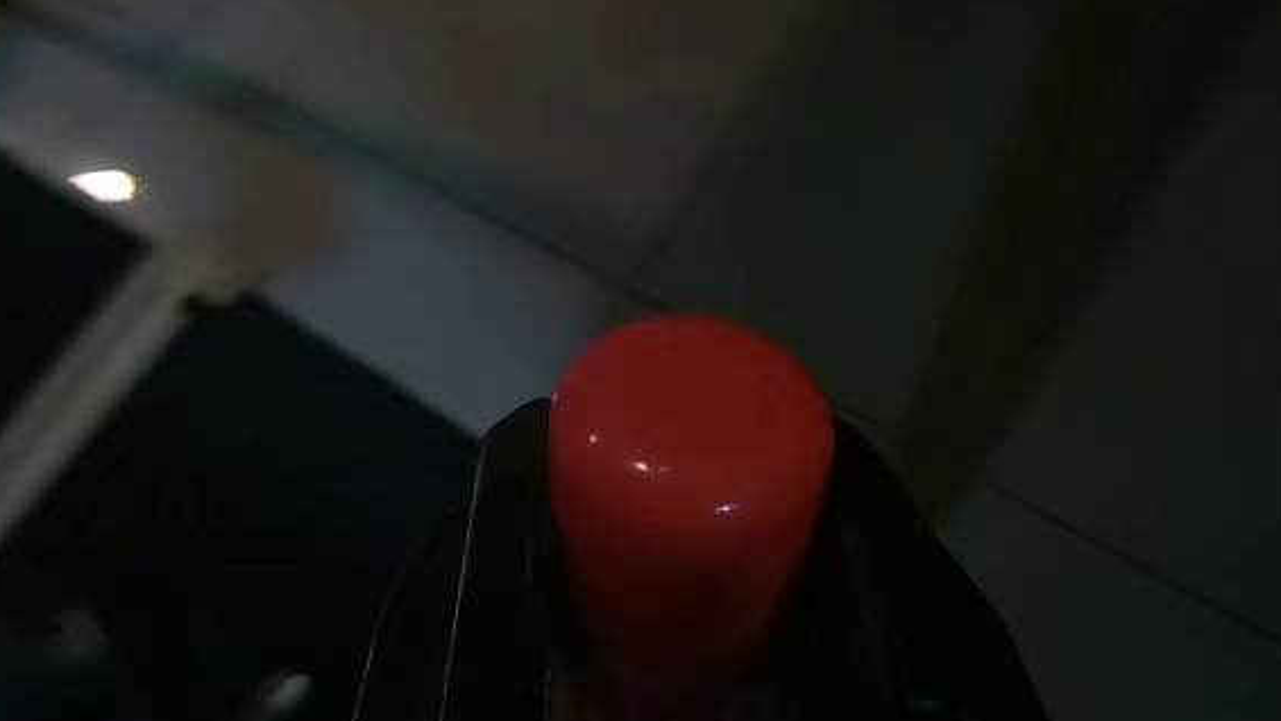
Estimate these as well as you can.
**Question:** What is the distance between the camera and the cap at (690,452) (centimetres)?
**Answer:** 6.9 centimetres

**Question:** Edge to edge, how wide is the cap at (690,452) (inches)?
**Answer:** 0.8 inches

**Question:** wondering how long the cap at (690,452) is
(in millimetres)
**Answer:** 33 millimetres

